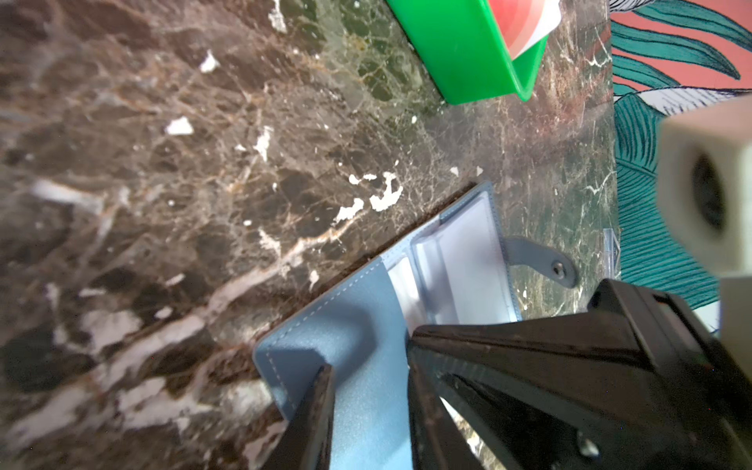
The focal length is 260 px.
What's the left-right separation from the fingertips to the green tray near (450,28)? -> Right by 1.4 inches.
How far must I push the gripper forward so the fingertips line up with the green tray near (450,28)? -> Around 2.8 inches.
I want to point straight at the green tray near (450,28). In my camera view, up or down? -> Up.
